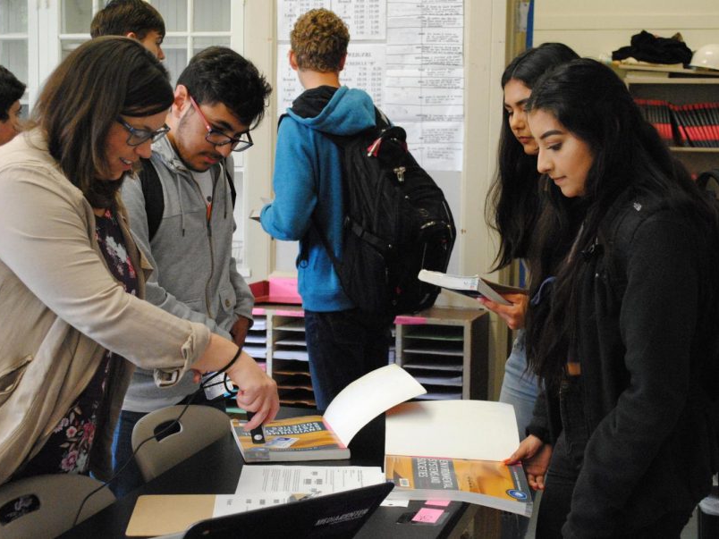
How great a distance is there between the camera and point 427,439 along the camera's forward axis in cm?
172

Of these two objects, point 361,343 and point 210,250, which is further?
point 361,343

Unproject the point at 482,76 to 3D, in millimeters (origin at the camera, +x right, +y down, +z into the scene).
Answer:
(517, -813, 3599)

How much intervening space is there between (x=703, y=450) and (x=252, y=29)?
115 inches

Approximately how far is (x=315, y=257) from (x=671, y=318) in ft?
4.86

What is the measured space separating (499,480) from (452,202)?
7.44 ft

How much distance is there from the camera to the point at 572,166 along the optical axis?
1477 millimetres

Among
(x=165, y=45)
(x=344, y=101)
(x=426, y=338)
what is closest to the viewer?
(x=344, y=101)

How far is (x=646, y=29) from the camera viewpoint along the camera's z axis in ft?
18.1

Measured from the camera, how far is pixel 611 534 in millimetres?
1350

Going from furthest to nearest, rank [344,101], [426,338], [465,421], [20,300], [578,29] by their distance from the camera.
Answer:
1. [578,29]
2. [426,338]
3. [344,101]
4. [465,421]
5. [20,300]

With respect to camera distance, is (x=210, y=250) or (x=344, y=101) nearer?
(x=210, y=250)

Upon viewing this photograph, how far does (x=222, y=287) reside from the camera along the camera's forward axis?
219cm

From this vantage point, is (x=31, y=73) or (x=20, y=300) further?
(x=31, y=73)

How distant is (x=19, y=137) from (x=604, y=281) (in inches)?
38.4

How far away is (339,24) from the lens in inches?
104

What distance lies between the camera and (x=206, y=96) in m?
1.97

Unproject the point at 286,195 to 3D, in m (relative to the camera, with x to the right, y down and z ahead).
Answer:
(-0.21, -0.22, 2.52)

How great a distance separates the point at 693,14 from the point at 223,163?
167 inches

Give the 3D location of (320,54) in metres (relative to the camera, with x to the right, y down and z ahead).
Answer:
(-0.12, -0.66, 2.62)

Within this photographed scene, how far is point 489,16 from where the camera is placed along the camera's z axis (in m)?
3.57

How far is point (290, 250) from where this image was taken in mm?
3840

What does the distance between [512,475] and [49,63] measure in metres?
3.55
